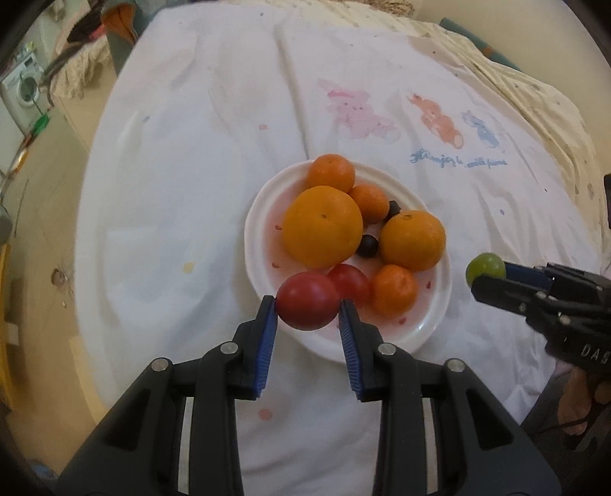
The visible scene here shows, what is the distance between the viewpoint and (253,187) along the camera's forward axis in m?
0.21

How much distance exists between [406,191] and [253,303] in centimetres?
19.5

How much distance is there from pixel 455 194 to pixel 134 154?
384 millimetres

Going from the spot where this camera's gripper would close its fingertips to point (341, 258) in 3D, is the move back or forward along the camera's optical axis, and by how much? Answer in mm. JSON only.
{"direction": "forward", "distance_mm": 44}

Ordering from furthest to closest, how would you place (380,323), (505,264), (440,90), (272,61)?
1. (440,90)
2. (272,61)
3. (380,323)
4. (505,264)

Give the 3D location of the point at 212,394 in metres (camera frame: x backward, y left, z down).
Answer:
(-0.054, 0.027, 0.043)

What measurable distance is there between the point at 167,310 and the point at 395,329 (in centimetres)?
18.2

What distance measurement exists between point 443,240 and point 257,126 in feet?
0.75

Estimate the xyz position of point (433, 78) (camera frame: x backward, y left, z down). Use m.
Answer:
(-0.428, -0.327, -0.430)

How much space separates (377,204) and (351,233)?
55mm

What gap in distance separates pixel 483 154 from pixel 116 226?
54.4 cm

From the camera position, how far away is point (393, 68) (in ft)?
1.30

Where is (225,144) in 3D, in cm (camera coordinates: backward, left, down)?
(-22.1, 8.6, -10.6)

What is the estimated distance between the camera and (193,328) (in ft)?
0.48

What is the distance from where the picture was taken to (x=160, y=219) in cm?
16.9

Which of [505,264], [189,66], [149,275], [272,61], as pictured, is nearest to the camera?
[505,264]

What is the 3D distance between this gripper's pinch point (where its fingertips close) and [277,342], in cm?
5.4

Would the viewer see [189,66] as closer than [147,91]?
No

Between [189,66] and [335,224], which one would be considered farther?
[189,66]

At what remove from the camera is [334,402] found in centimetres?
15.0

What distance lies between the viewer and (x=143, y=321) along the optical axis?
135 millimetres

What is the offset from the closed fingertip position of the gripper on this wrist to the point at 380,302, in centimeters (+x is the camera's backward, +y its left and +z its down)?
(-4.4, -5.8, 1.0)

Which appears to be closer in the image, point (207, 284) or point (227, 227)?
point (207, 284)

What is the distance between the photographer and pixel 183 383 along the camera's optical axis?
0.199ft

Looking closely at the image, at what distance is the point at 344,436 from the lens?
136 mm

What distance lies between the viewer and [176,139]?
202 millimetres

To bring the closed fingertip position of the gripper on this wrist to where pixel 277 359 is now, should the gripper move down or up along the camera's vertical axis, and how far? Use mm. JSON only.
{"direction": "down", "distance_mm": 49}
